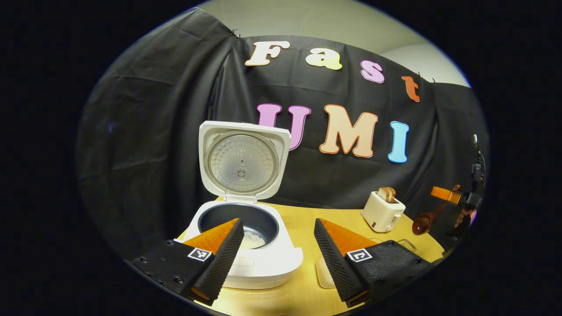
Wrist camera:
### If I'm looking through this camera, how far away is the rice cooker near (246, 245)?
31.1 cm or so.

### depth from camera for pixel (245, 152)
Somewhere near 33.9 cm.

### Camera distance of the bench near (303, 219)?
It's roughly 57.2 cm from the lens.

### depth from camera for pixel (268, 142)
33.3 cm or so.

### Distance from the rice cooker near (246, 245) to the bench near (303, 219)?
My estimate is 32.8 cm.

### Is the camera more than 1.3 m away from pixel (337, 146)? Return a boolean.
False

